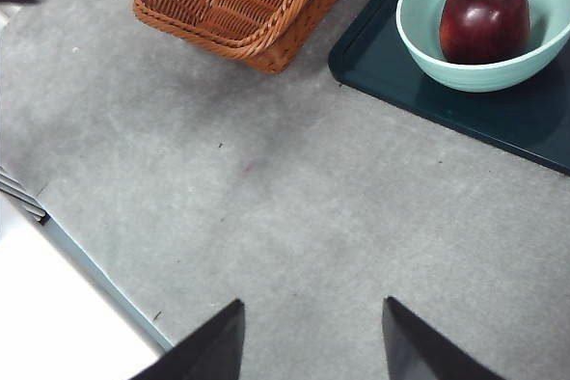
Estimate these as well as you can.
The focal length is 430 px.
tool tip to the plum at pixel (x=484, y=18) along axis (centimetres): 21.2
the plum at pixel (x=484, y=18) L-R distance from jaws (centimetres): right 11.4
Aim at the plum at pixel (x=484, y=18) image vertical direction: up
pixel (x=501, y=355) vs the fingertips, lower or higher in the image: lower
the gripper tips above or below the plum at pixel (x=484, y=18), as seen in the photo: below
